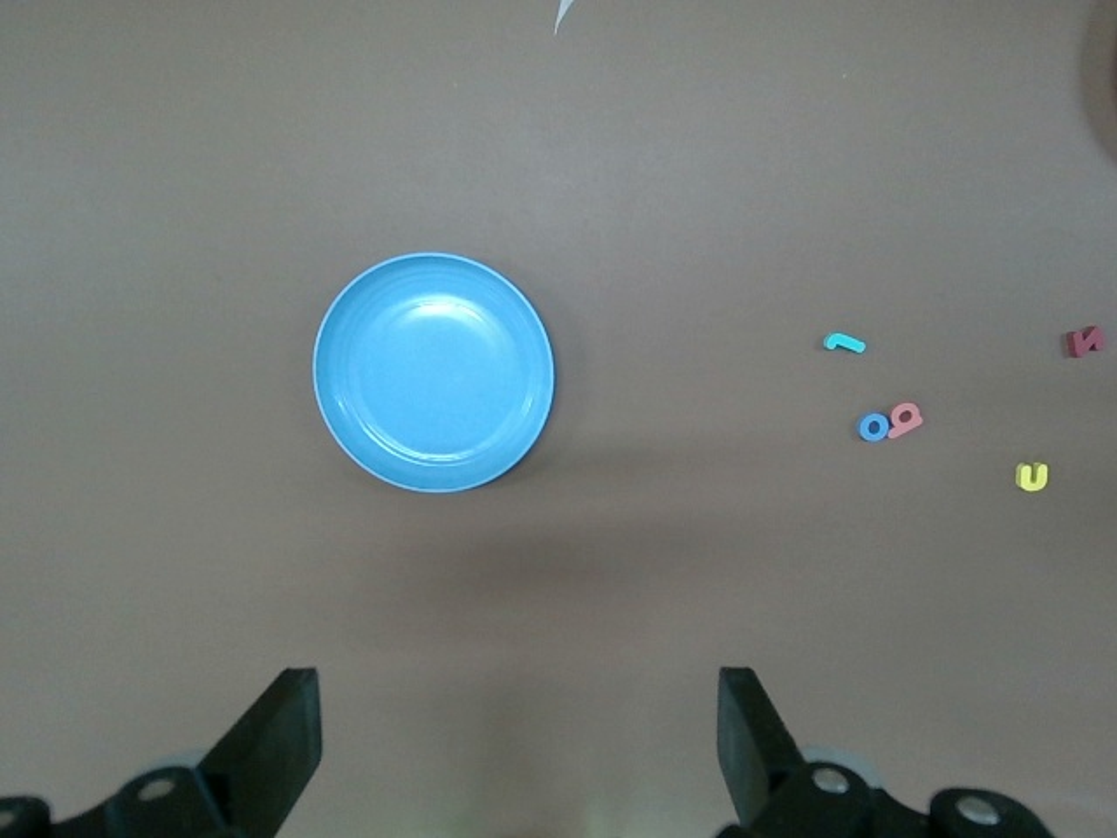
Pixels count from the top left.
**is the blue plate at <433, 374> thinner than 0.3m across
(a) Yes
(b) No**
a

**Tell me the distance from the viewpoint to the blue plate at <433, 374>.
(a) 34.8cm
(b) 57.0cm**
b

